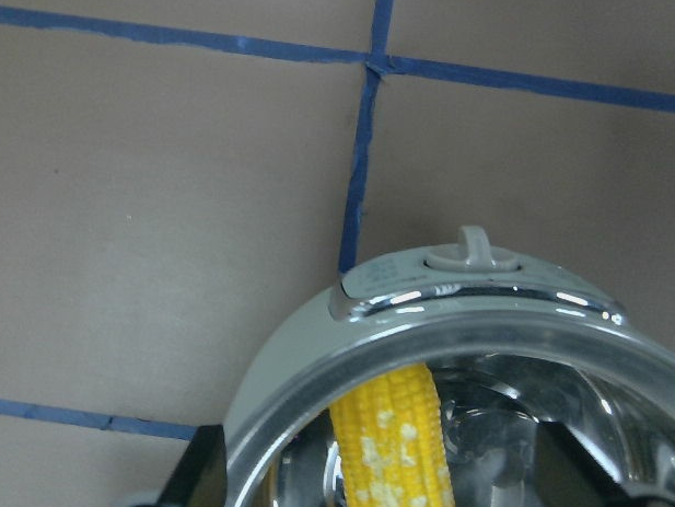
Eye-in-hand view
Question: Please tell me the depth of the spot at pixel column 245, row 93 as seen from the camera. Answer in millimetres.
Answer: About 297mm

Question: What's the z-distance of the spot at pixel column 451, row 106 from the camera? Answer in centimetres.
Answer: About 29.4cm

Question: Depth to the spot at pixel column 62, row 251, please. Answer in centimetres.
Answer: About 31.3cm

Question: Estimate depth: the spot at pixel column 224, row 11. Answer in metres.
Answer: About 0.291m

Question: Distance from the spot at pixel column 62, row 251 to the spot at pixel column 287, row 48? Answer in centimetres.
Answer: About 18.4cm

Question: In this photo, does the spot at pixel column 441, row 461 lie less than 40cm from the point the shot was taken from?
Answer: Yes

